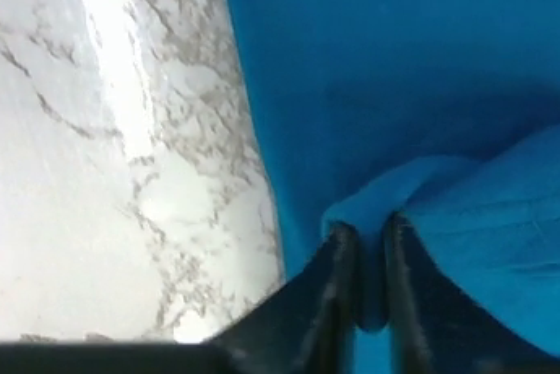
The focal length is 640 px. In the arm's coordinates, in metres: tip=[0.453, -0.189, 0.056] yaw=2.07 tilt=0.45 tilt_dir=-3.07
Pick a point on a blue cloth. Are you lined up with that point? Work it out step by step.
Blue cloth: pixel (557, 4)
Where the gripper would land: (370, 228)
Error right in the image ≈ 0.057 m
Error up in the image ≈ 0.042 m
Image right, in the arm's axes = (cos(yaw), sin(yaw)) = (cos(2.07), sin(2.07)) = (-0.479, 0.878)
Image up, in the arm's axes = (-sin(yaw), cos(yaw)) = (-0.878, -0.479)
Move = error right * image right + error up * image up = 0.057 * (-0.479, 0.878) + 0.042 * (-0.878, -0.479) = (-0.064, 0.030) m
Target = tip + move = (0.453, -0.189) + (-0.064, 0.030) = (0.389, -0.159) m
Length of the move = sqrt((-0.064)^2 + 0.030^2) = 0.071 m
Lined up (within 0.02 m)? 0.071 >= 0.02, so no
